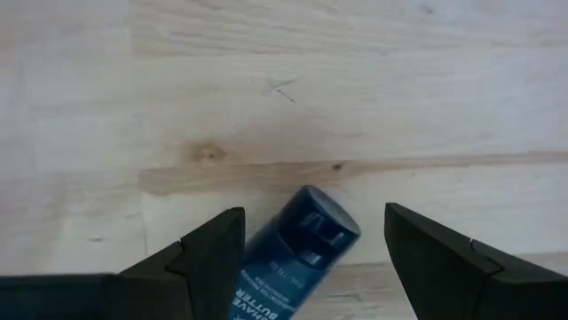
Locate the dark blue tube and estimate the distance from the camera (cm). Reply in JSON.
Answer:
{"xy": [293, 249], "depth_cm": 10.3}

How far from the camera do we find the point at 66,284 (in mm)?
36

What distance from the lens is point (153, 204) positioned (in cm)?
12.8

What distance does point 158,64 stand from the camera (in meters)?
0.12

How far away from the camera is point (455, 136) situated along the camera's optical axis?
128mm

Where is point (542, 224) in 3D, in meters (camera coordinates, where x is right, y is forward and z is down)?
(0.120, 0.134, 0.029)

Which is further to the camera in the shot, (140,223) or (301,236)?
(140,223)

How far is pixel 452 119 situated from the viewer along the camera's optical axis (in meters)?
0.13

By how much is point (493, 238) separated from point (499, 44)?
0.09 m

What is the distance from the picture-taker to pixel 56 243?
12.9 centimetres

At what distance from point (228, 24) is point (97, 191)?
0.305 feet

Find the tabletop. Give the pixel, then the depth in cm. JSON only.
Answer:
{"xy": [356, 80], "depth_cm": 12.4}

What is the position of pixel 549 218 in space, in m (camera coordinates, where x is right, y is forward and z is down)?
(0.124, 0.134, 0.026)

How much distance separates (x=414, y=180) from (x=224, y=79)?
9.6cm

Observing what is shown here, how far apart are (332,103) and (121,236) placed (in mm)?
112

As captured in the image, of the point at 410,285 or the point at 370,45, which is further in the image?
the point at 370,45

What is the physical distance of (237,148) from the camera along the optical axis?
12.6 centimetres

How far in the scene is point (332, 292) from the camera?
0.14 meters
